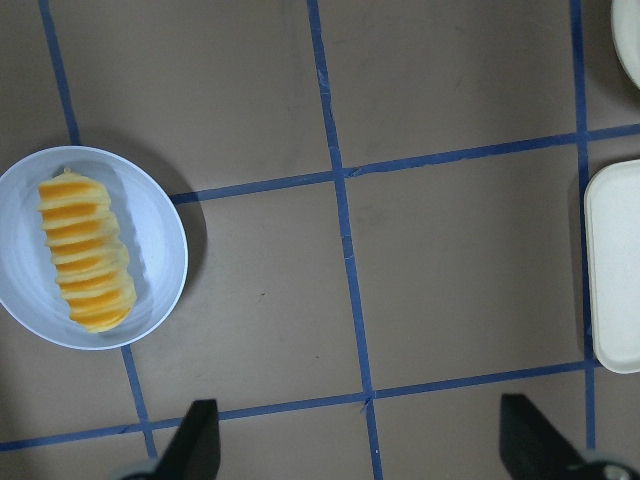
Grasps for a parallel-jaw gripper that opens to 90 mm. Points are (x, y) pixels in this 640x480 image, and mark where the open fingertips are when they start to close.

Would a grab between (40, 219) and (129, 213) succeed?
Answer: Yes

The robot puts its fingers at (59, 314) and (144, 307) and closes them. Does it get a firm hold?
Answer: No

